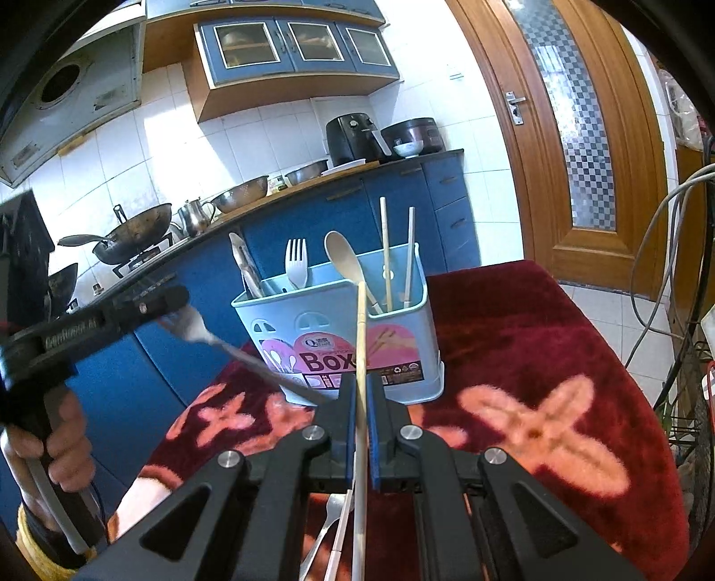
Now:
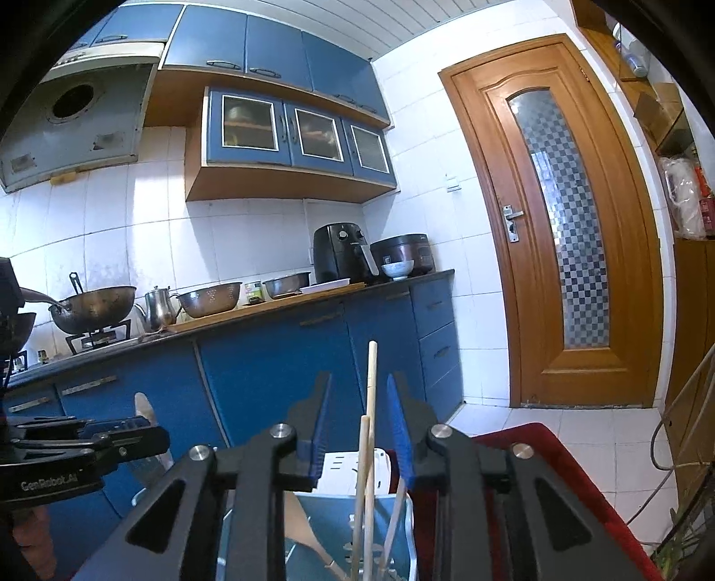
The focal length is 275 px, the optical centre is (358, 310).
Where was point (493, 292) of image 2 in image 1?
[502, 169]
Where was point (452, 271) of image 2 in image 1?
[461, 150]
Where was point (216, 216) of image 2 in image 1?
[230, 129]
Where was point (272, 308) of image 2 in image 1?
[300, 189]
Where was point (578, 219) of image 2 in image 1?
[581, 109]
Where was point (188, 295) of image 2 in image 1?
[222, 196]
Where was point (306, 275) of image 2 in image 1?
[324, 162]
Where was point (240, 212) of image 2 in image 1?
[252, 120]
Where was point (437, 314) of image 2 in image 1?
[450, 189]
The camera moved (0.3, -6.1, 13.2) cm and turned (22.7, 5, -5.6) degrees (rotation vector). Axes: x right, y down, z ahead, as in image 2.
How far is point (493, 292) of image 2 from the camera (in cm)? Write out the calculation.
Same point in image 1: (502, 169)
Lens distortion: too large to triangulate
Depth by eye ~ 128.7 cm
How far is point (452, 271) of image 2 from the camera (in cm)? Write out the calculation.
Same point in image 1: (461, 150)
Lens distortion: too large to triangulate
Depth by eye ~ 139.8 cm
